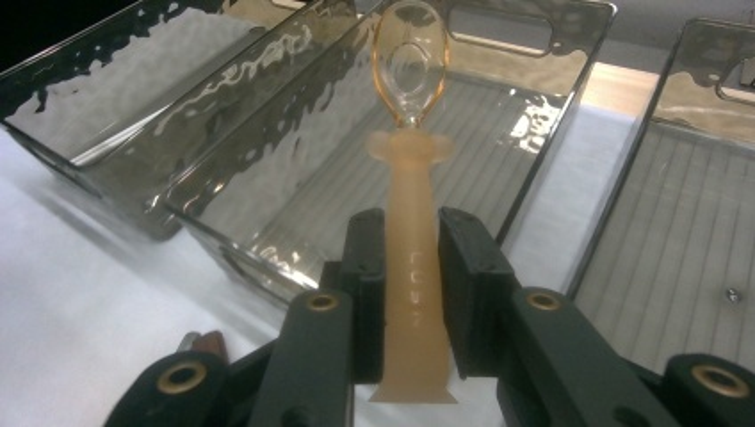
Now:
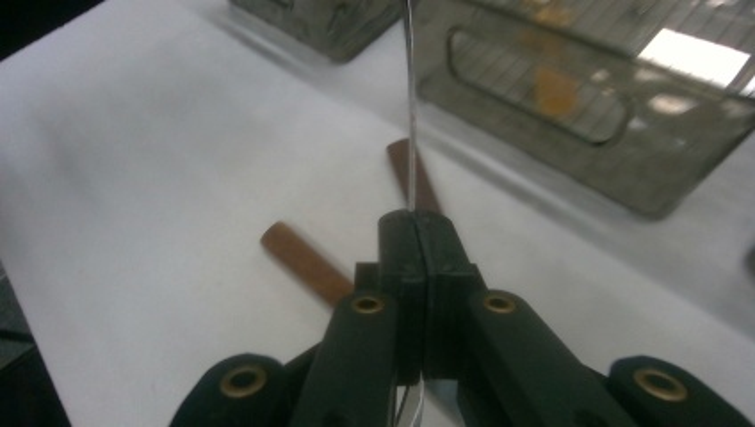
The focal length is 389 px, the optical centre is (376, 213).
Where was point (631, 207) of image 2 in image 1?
hidden
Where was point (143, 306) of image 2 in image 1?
out of view
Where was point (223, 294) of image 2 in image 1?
out of view
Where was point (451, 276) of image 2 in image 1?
on the gripper
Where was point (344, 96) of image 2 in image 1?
[162, 279]
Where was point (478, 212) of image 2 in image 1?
hidden
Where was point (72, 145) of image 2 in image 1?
out of view
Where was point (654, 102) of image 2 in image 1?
hidden
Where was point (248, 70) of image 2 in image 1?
[66, 253]
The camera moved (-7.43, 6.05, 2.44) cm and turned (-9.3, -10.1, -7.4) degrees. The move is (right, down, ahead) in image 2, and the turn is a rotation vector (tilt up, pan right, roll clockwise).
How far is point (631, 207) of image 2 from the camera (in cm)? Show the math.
In image 1: hidden, so can't triangulate
Depth by eye ≈ 17.5 cm
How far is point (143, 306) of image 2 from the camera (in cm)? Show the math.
In image 1: out of view, so can't triangulate
Depth by eye ≈ 20.0 cm
